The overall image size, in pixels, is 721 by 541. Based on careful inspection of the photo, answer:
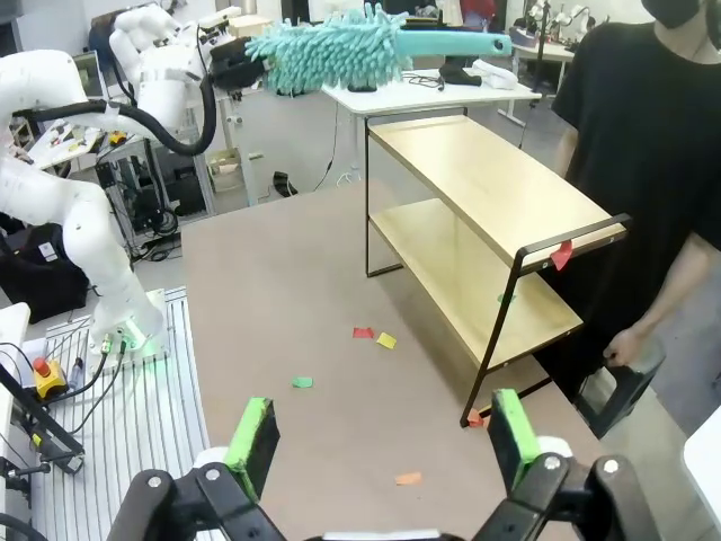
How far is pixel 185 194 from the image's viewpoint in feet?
8.040

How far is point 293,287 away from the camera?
0.876 m

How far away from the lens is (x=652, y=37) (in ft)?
1.464

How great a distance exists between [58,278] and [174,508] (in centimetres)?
202.8

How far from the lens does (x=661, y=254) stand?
57.1 cm

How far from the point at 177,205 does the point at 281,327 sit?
2.015 metres

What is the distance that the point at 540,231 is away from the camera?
0.433 m

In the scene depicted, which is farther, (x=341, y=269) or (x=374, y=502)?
(x=341, y=269)

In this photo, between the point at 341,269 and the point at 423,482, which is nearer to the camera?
the point at 423,482

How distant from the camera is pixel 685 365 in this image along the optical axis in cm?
142.3

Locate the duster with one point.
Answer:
(328, 47)

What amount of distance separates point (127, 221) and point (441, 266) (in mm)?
2134

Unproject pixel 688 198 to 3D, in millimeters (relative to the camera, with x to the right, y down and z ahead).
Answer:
(550, -134, 489)

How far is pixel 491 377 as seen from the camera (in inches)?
26.06

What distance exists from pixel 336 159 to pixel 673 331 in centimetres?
235.3

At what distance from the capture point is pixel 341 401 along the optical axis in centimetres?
66.4

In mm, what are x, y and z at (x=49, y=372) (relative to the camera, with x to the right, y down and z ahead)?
(-772, 234, 847)

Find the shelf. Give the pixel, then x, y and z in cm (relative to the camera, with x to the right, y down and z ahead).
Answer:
(484, 192), at (17.6, -11.6, 50.3)

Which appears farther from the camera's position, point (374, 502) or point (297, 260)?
point (297, 260)
